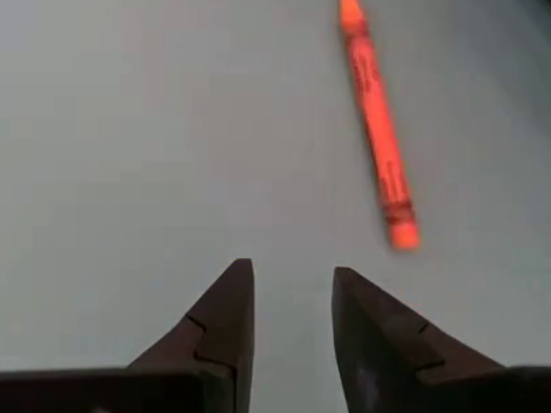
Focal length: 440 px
- the orange-red crayon left/right from fingers: right by 3.7 cm
- vertical TCP jog to the orange-red crayon in wrist frame: up by 0.8 cm
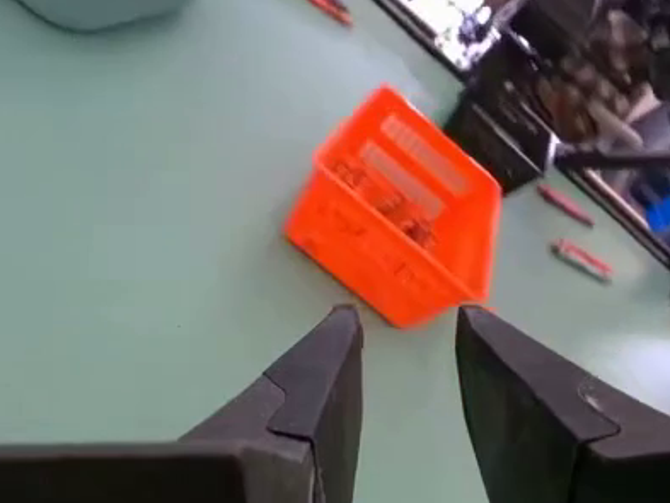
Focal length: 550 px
- the orange basket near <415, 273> left/right from fingers: right by 2.2 cm
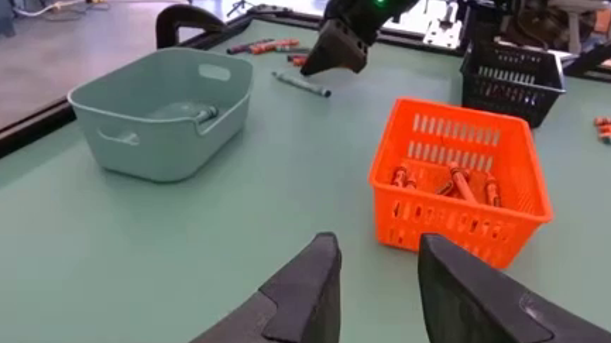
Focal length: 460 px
- the teal tray near <143, 95> left/right from fingers: left by 19.8 cm
